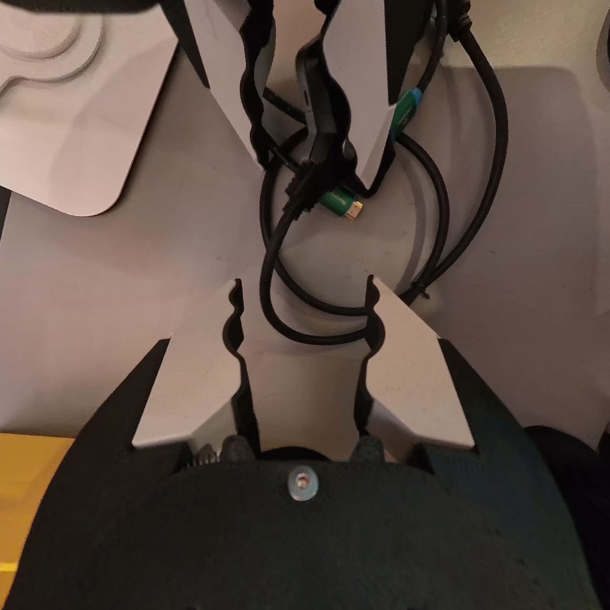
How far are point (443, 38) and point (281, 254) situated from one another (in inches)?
7.69

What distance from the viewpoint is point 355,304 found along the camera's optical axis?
0.223 m

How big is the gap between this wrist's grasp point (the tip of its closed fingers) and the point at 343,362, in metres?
0.107

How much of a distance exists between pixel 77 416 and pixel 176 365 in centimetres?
20.5

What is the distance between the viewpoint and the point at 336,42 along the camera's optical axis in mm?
100

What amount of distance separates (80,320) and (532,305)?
393mm

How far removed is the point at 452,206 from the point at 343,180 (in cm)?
11.3

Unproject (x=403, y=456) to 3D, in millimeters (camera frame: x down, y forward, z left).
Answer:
(38, 65, -25)

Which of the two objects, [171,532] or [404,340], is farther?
[404,340]

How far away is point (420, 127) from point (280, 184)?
0.413ft

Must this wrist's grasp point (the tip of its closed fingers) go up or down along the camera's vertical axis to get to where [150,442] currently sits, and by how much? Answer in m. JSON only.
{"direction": "down", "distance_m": 0.048}

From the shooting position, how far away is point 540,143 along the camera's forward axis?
224 mm

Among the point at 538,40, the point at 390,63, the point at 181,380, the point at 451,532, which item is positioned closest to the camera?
the point at 451,532

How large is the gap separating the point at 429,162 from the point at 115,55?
238mm

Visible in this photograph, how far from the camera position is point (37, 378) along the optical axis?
199 millimetres

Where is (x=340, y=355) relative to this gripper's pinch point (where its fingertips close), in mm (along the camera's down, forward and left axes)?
(61, 75, -31)

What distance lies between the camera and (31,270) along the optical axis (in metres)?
0.190

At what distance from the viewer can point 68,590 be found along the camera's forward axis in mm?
38

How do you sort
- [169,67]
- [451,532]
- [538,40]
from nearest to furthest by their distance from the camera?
[451,532]
[169,67]
[538,40]

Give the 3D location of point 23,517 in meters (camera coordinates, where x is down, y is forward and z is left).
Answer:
(0.112, 0.135, 0.148)

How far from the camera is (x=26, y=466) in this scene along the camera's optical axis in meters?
0.169

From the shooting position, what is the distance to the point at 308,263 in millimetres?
214

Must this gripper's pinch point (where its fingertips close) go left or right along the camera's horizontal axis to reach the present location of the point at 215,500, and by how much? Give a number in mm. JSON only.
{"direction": "left", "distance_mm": 16}

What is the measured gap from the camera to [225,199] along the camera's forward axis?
200 mm

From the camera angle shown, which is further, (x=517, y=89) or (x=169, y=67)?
(x=517, y=89)

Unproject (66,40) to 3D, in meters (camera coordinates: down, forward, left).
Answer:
(-0.172, 0.166, 0.154)

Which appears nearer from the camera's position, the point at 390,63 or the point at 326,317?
the point at 390,63
